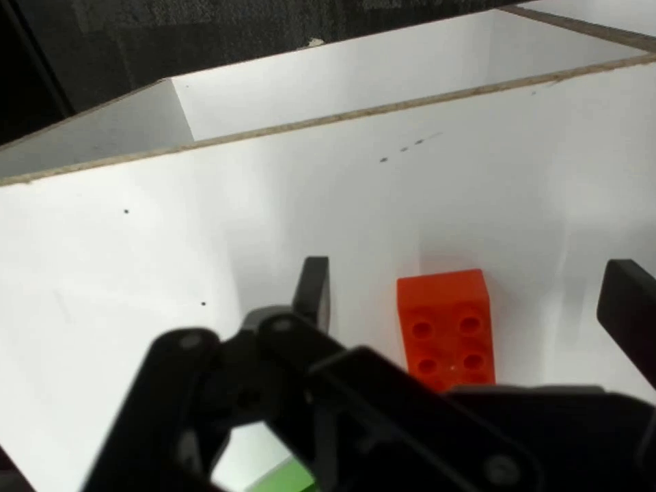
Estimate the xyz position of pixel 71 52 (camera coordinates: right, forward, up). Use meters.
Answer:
(-0.563, 1.165, 0.428)

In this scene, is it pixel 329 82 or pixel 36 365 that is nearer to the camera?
pixel 36 365

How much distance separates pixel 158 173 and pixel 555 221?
142mm

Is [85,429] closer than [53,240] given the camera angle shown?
No

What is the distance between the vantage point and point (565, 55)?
273 millimetres

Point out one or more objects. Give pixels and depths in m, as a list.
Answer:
- red block (447, 329): 0.175 m
- counter (342, 205): 0.179 m

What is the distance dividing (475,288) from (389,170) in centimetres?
5.1

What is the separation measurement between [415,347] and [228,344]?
0.084 metres

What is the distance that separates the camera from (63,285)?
20.8 centimetres

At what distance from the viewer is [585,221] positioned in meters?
0.171

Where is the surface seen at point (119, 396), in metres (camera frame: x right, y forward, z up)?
(-0.091, 0.231, -0.067)

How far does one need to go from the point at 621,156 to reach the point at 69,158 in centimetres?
30.7

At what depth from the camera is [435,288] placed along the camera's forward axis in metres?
0.178

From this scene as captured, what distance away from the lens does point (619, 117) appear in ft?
0.509

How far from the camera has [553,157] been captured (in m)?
0.163

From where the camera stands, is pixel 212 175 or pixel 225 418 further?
pixel 212 175

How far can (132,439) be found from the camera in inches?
3.27

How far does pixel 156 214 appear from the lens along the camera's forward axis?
18.9 centimetres
